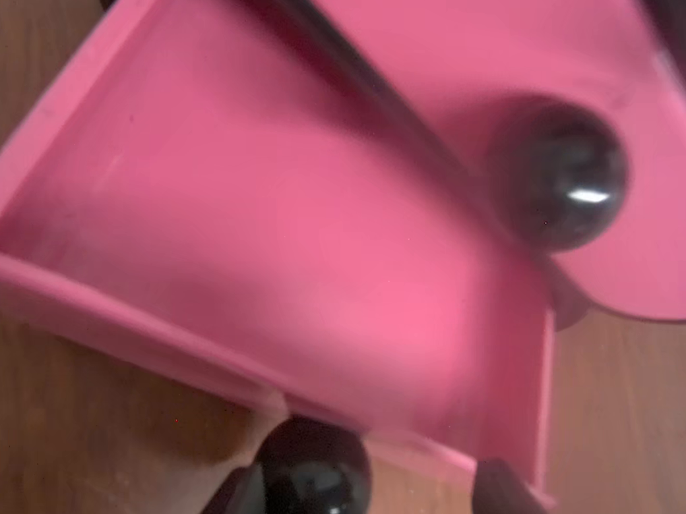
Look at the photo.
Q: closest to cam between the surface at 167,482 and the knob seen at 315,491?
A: knob seen at 315,491
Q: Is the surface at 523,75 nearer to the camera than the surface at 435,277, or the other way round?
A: surface at 523,75
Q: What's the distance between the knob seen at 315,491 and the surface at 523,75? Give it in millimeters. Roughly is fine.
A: 89
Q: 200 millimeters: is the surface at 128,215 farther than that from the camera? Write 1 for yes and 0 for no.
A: 0
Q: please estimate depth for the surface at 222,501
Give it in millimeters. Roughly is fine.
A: 85
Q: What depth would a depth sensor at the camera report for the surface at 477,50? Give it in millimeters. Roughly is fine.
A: 83
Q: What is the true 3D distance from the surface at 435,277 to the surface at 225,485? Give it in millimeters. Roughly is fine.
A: 85
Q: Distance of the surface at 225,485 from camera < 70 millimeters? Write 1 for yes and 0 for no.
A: 0
